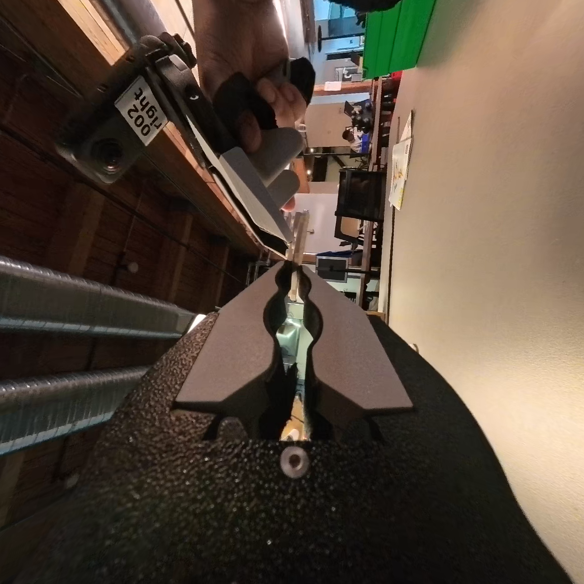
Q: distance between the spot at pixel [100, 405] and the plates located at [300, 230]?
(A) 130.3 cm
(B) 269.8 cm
B
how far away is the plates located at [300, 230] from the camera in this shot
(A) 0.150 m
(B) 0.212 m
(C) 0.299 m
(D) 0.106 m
A
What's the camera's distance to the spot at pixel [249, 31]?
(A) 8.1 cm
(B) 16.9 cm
B
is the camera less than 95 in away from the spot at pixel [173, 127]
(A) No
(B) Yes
A
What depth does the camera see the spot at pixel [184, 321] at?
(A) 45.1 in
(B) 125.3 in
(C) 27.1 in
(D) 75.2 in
B
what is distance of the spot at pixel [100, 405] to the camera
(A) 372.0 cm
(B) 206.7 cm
B
